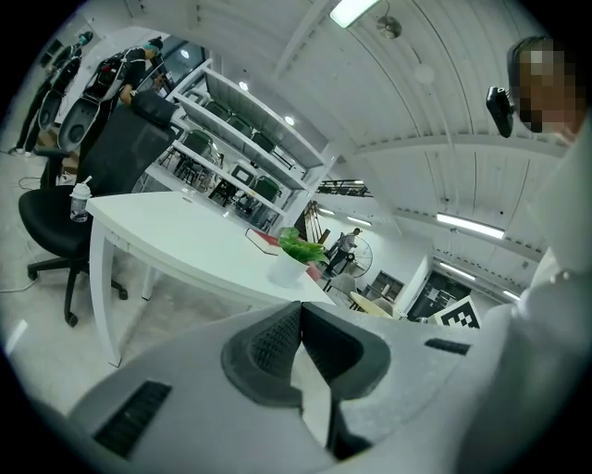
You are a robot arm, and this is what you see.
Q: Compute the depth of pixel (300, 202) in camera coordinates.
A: Around 2.04 m
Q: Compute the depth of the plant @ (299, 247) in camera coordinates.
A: Around 0.41 m
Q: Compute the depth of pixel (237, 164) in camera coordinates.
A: Around 1.34 m
